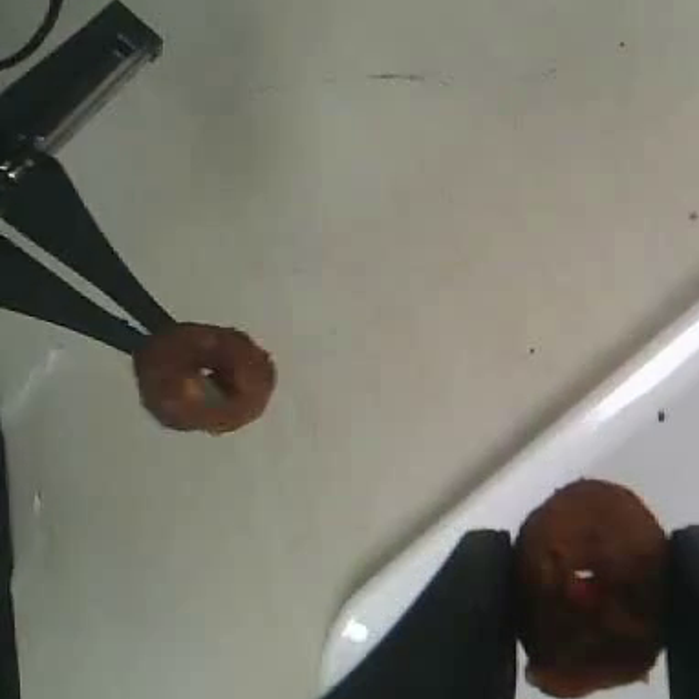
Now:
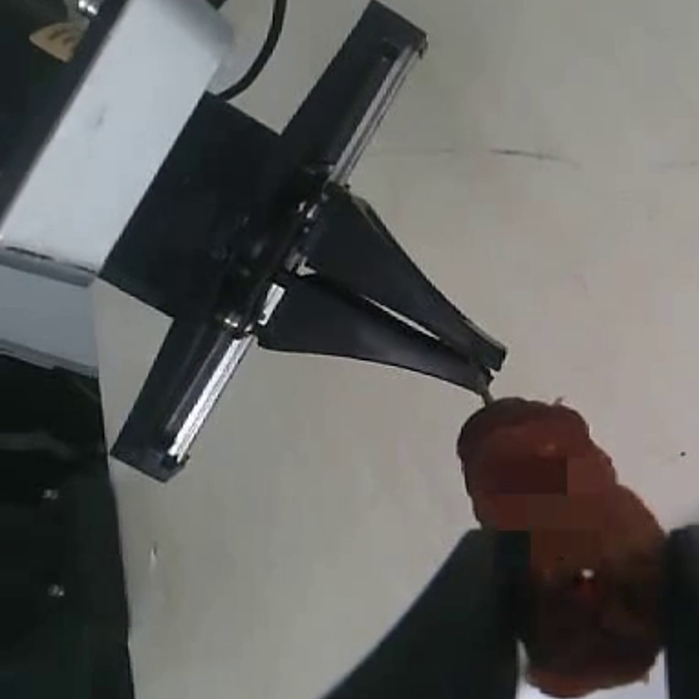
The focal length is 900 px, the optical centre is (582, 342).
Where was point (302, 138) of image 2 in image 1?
moved
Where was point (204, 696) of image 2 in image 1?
[80, 629]
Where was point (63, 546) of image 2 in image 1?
out of view
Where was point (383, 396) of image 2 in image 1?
[258, 322]
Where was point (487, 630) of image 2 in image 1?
on the gripper
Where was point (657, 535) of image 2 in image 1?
on the gripper
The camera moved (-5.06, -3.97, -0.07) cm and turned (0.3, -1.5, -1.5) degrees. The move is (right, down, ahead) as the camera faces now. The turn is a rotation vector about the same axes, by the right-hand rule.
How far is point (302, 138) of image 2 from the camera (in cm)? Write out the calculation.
Match in image 1: it moved, so can't triangulate
Estimated depth ≈ 28.0 cm
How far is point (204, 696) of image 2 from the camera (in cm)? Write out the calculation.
Match in image 1: (80, 629)
Lens distortion: small
Without the rotation = (80, 629) rotated by (-0.3, 1.5, 1.5) degrees = (102, 617)
Disparity in x = 102 - 204 = -102 px
Pixels from centre = 102 - 582 = -480 px
Depth = (focal length × move right - pixels from centre × move ahead) / disparity = (900 × (-5.06) - (-480) × (-0.07)) / (-102) = (-4554 - 33.6) / (-102) = -4587.6 / (-102) = 45.0 cm
